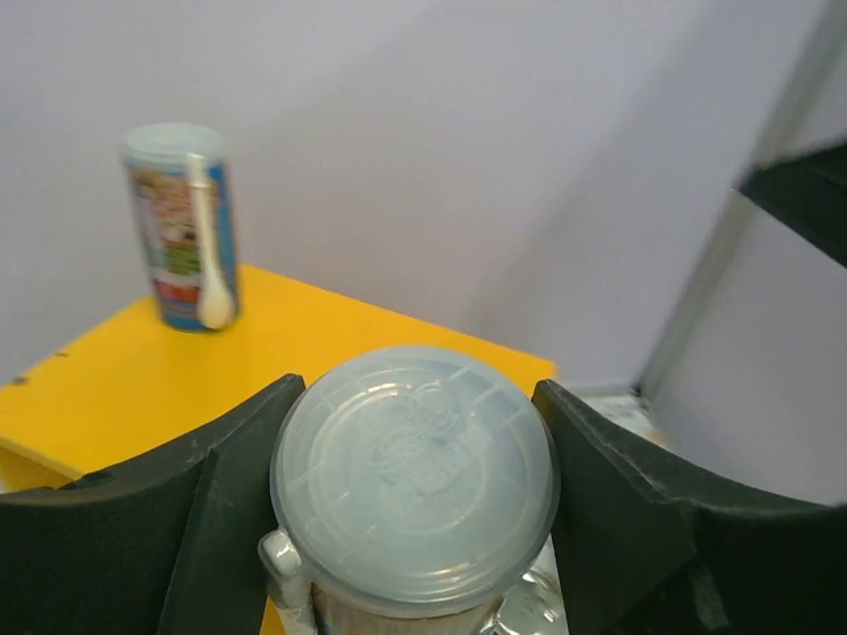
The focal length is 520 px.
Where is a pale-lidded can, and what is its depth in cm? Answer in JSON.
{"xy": [154, 151], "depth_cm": 32.3}
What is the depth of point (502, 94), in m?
0.600
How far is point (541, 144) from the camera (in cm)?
64.7
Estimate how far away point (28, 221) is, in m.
0.586
